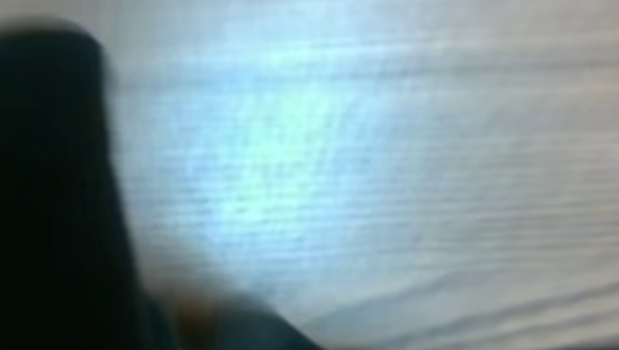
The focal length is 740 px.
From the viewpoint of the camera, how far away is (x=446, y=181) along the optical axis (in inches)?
13.10

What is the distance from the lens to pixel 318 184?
319mm

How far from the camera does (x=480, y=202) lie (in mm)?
337

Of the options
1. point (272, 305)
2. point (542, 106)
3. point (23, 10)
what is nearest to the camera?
point (23, 10)

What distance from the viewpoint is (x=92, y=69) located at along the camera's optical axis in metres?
0.296

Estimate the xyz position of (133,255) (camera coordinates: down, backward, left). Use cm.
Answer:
(3.3, -30.0, 7.3)

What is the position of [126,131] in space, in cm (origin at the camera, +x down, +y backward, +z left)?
(-1.8, -30.0, 7.6)

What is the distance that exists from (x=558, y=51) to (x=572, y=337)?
12.3cm

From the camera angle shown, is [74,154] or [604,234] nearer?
[74,154]

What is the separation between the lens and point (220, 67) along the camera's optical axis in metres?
0.309

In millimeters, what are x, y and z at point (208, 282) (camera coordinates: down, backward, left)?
(45, -308, 42)

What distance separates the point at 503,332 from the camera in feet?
1.114

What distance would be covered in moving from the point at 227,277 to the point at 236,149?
5.4 cm

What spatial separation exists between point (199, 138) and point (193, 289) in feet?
0.206

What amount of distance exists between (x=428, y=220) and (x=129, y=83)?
139mm

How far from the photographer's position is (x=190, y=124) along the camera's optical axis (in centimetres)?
30.6

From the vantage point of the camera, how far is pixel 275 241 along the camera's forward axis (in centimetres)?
31.5

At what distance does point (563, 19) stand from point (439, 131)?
72 millimetres

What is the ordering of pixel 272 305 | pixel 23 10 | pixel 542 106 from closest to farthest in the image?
pixel 23 10, pixel 272 305, pixel 542 106

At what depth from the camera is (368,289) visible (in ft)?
1.067

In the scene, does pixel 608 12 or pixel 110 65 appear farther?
pixel 608 12

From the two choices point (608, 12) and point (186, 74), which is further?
point (608, 12)

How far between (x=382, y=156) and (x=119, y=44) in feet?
0.393
